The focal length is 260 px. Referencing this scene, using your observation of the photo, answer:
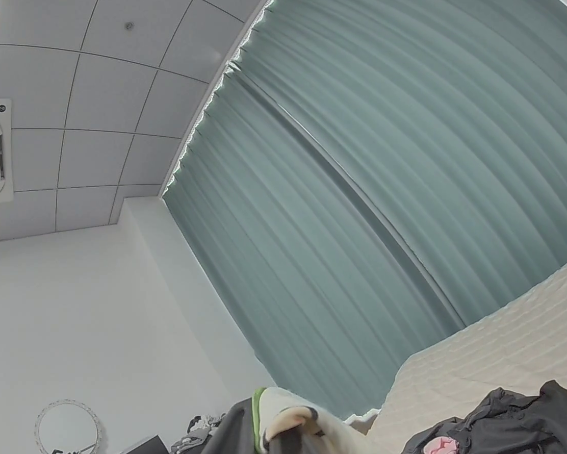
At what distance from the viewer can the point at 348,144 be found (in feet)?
5.32

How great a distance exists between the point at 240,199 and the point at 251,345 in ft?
4.29

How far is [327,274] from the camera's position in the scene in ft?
5.87

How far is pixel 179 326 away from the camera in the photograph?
6.892 feet

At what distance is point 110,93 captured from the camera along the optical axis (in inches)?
65.25

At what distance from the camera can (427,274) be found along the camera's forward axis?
1.39 meters

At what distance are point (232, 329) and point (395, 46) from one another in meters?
2.46

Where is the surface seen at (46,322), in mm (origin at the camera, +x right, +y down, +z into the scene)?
(-1973, 738, 1581)

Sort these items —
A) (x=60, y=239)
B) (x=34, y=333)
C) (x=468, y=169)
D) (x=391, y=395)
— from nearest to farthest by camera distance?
1. (x=391, y=395)
2. (x=468, y=169)
3. (x=34, y=333)
4. (x=60, y=239)

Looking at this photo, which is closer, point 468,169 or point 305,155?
point 468,169

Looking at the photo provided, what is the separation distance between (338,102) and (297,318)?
5.057 feet

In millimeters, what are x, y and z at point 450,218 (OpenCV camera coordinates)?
(904, -67, 1322)

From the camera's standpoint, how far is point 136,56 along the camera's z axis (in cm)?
158.3

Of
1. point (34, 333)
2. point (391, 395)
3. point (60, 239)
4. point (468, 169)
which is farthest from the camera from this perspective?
point (60, 239)

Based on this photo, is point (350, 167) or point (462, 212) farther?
point (350, 167)

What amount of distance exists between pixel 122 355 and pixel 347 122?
8.127 ft

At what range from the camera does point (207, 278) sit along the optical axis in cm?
248.1

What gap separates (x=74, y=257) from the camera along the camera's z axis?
2.13 meters

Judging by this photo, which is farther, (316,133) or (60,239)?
(60,239)

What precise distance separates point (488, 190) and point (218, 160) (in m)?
1.99

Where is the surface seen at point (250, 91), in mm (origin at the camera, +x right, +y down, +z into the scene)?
(-241, -1091, 2017)

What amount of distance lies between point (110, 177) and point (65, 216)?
0.63 meters

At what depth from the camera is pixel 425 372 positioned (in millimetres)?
940
